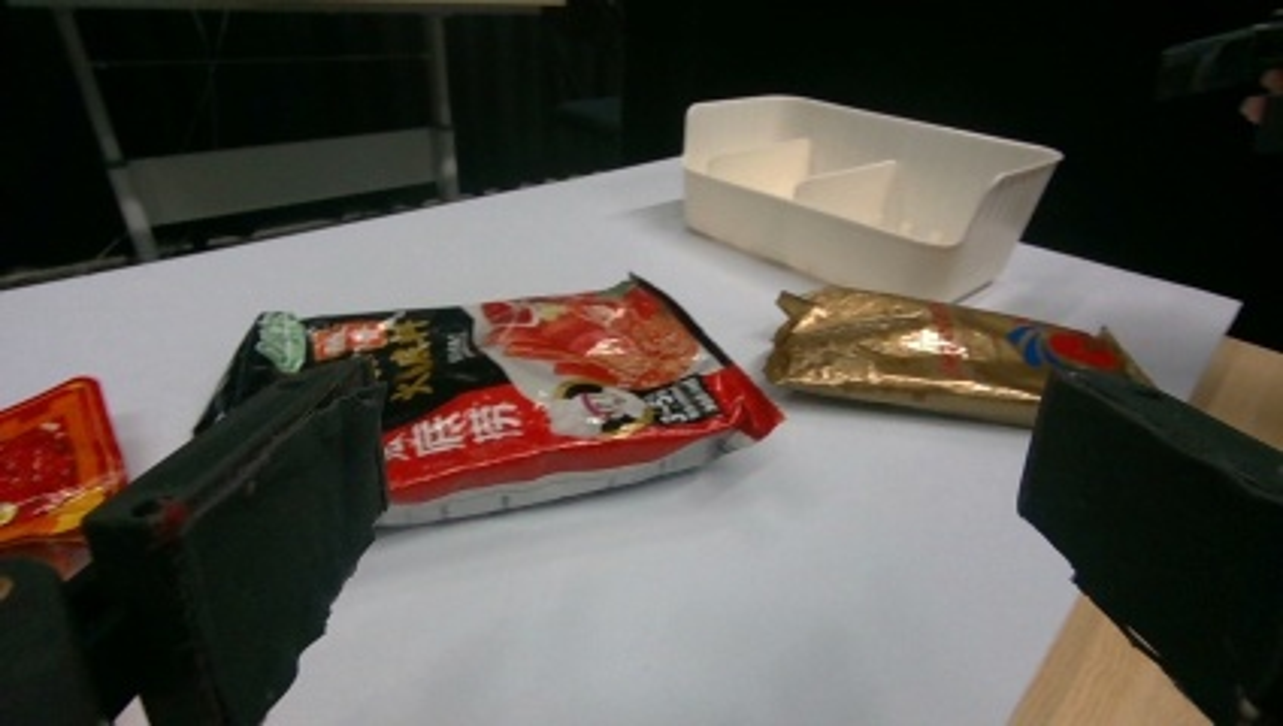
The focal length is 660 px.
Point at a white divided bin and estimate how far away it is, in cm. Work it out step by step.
Pixel: (879, 201)
Endpoints: (686, 163), (1021, 232)
Span in the image = sqrt((1021 - 686)^2 + (232 - 163)^2) = 342 px
Real span ≈ 24.1 cm
Distance = focal length * real span / span in the image = 660 * 24.1 / 342 = 46.5 cm
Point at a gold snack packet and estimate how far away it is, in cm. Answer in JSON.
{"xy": [951, 358], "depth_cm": 31.9}
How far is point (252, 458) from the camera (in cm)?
6.1
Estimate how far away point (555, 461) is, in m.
0.238
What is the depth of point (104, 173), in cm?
150.2
